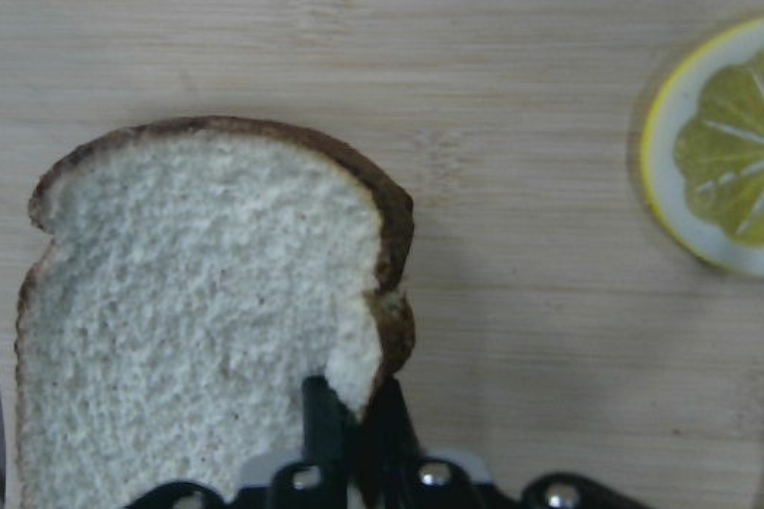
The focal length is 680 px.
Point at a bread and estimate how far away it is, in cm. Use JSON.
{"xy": [220, 264], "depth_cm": 15.6}
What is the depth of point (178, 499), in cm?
10.4
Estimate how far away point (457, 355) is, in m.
0.173
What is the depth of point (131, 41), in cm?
16.6
